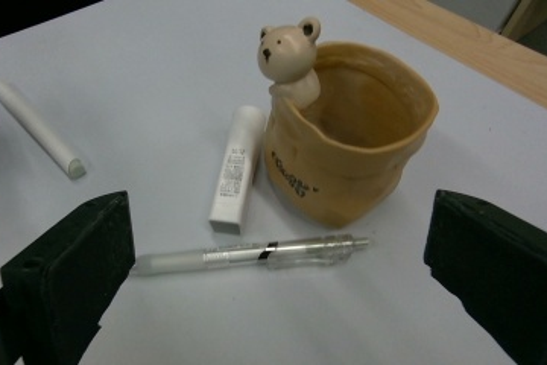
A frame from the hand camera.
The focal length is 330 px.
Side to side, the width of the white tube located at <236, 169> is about 2.0 centimeters.
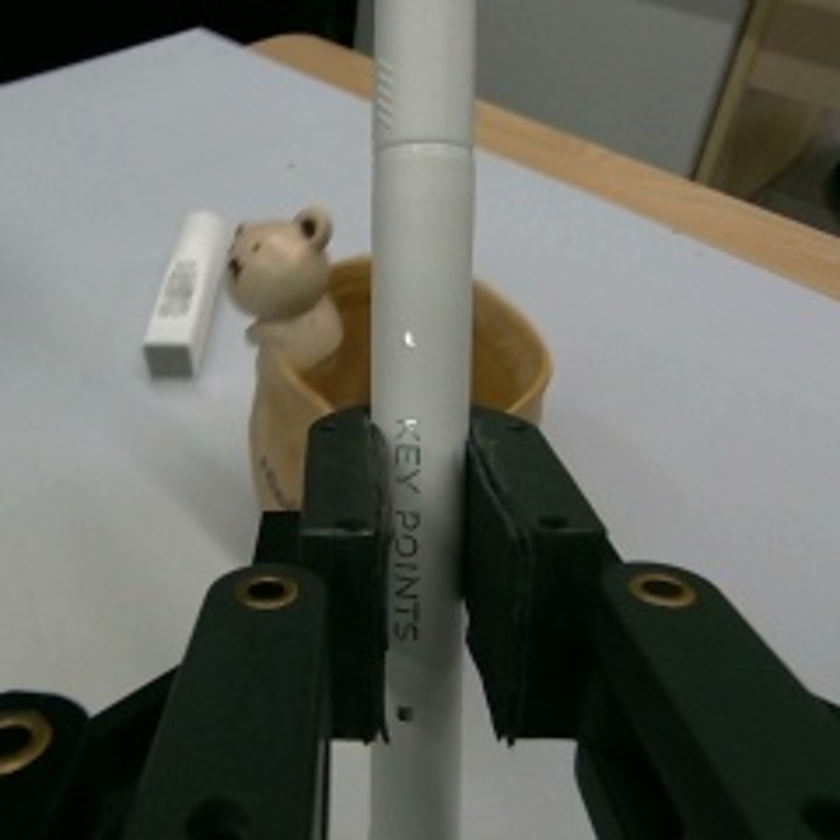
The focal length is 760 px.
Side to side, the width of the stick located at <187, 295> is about 2.2 centimeters.
